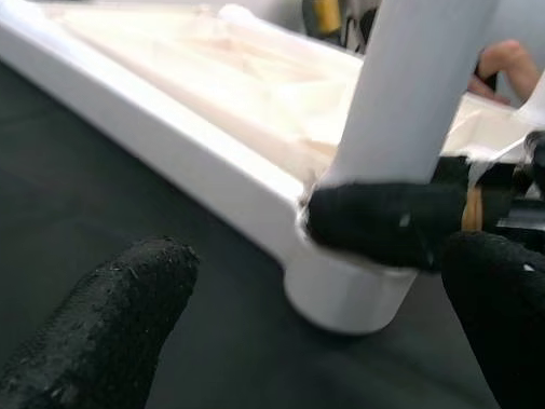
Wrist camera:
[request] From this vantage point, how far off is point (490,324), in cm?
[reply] roughly 8.4 centimetres
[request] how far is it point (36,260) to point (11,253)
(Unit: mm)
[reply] roughly 13 millimetres
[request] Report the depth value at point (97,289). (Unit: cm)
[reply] roughly 7.0 centimetres
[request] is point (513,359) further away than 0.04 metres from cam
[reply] yes
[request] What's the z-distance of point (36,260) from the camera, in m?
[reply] roughly 0.222 metres
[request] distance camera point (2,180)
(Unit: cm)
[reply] roughly 27.0 centimetres
